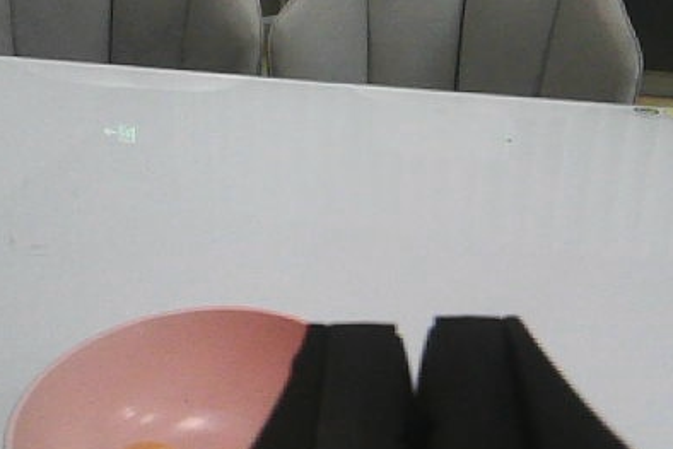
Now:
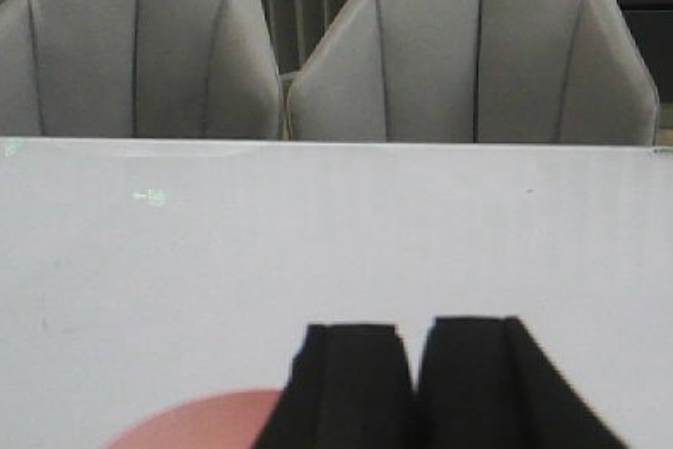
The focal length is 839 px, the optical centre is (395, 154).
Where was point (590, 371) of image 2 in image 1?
[558, 316]
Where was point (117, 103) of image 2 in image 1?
[92, 28]
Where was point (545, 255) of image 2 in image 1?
[520, 203]
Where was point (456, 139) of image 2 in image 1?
[437, 85]
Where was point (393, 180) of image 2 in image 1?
[372, 121]
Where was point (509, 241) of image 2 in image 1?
[485, 188]
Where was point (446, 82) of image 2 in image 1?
[430, 30]
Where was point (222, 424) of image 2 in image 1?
[189, 343]
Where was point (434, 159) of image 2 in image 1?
[414, 104]
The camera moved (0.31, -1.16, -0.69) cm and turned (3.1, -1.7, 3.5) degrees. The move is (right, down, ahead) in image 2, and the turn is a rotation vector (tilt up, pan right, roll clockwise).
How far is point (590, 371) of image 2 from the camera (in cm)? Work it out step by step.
In image 1: (558, 316)
Lens distortion: small
Without the rotation = (558, 316) rotated by (-3.1, 1.7, -3.5) degrees = (597, 354)
Parallax in y = 354 - 371 = -17 px
Pixels from centre = 354 - 154 = 200 px
Depth = (focal length × move down - pixels from centre × move ahead) / parallax = (839 × (-1.16) - 200 × (-0.69)) / (-17) = (-973.24 - (-138)) / (-17) = -835.24 / (-17) = 49.1 cm
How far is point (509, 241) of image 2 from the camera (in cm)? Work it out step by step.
In image 1: (485, 188)
Lens distortion: small
Without the rotation = (485, 188) rotated by (-3.1, 1.7, -3.5) degrees = (514, 227)
Parallax in y = 227 - 241 = -14 px
Pixels from centre = 227 - 154 = 73 px
Depth = (focal length × move down - pixels from centre × move ahead) / parallax = (839 × (-1.16) - 73 × (-0.69)) / (-14) = (-973.24 - (-50.37)) / (-14) = -922.87 / (-14) = 65.9 cm
